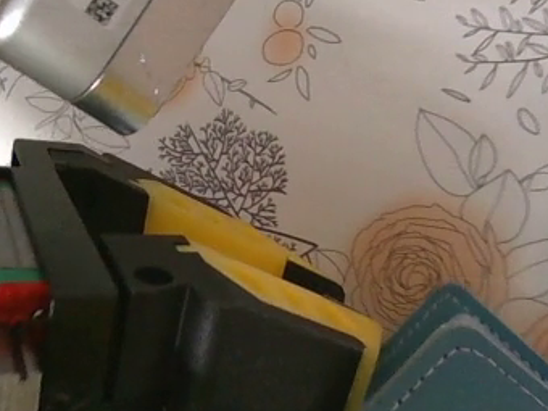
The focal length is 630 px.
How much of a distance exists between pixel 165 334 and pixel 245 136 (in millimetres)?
101

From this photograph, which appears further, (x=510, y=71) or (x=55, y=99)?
(x=55, y=99)

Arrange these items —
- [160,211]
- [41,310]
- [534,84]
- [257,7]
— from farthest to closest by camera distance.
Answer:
[257,7]
[534,84]
[160,211]
[41,310]

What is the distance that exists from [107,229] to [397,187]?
0.253ft

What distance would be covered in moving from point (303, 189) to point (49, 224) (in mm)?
93

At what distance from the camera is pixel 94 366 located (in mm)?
85

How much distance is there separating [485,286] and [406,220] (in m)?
0.026

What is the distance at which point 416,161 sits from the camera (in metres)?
0.168

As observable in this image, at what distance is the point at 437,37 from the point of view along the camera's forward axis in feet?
0.558

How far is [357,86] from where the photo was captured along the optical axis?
6.96 inches

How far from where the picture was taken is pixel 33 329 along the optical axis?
0.082 m

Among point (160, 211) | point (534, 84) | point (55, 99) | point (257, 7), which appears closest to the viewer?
point (160, 211)

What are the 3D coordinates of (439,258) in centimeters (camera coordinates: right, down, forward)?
(4.2, 1.4, 16.2)

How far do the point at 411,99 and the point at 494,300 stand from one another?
0.056 meters

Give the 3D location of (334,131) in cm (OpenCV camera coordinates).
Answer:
(1.7, -2.1, 17.8)

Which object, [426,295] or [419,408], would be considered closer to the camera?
[419,408]

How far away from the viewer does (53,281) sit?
81 mm

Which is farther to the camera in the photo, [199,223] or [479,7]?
[479,7]

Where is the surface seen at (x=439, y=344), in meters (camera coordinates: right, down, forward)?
(0.024, 0.020, 0.091)

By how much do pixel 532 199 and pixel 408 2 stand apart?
63 millimetres

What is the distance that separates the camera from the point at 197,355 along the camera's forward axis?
0.095 meters

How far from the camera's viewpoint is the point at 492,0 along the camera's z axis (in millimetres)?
166

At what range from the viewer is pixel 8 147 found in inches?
8.80
